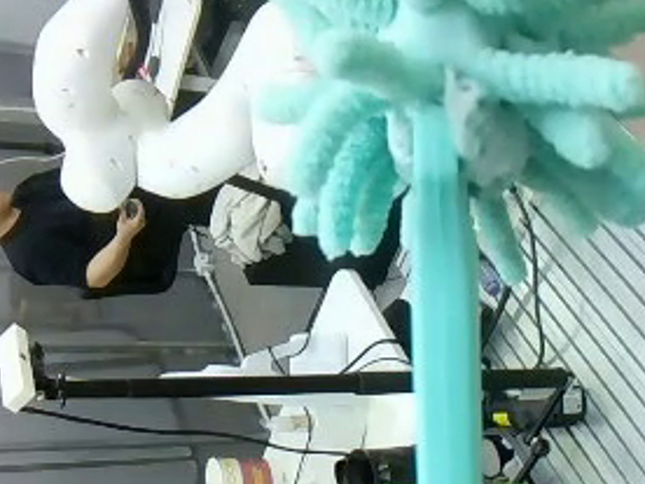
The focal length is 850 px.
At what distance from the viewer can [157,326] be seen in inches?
165.67

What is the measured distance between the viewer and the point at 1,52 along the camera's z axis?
6.108 m

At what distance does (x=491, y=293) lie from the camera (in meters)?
1.207

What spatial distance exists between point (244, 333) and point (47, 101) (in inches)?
113.31

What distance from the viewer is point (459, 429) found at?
0.392 ft

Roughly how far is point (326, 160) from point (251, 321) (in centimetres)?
373.0

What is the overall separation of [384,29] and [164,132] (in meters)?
1.067

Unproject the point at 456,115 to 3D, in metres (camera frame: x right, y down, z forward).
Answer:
(0.019, -0.019, 0.122)

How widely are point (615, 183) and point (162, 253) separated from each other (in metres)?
2.977

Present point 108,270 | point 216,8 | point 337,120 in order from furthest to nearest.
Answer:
1. point 108,270
2. point 216,8
3. point 337,120

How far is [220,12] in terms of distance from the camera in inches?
101.80

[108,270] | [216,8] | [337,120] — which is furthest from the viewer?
[108,270]

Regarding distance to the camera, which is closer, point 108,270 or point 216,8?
point 216,8

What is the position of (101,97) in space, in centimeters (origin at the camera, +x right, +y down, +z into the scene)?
(-30.4, -20.1, 112.5)

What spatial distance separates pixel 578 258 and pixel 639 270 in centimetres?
10.3

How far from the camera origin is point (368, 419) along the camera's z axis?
4.244ft

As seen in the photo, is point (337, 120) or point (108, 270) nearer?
point (337, 120)

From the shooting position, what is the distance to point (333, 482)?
135.9 centimetres

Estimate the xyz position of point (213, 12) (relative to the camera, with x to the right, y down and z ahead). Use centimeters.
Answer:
(-34.6, -71.4, 256.1)

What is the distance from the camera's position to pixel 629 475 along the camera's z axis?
0.950 meters

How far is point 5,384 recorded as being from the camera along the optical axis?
0.625 metres

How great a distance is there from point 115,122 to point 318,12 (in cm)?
107.9
